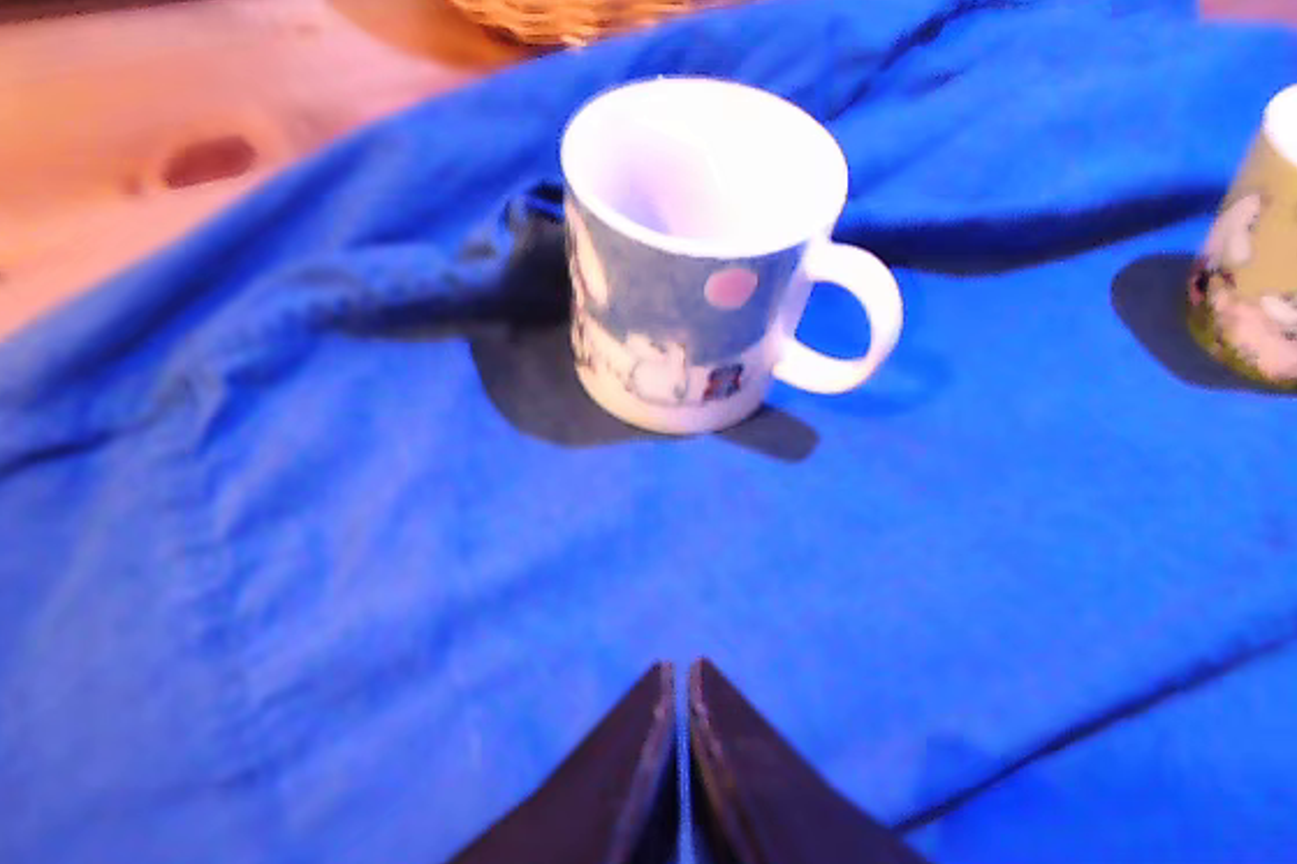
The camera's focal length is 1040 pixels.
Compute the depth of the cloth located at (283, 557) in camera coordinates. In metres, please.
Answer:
0.291 metres.
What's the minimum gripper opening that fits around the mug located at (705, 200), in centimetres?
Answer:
7.5 centimetres.
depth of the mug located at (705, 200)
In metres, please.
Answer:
0.335 metres.
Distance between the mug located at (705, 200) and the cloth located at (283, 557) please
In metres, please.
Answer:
0.169 metres.
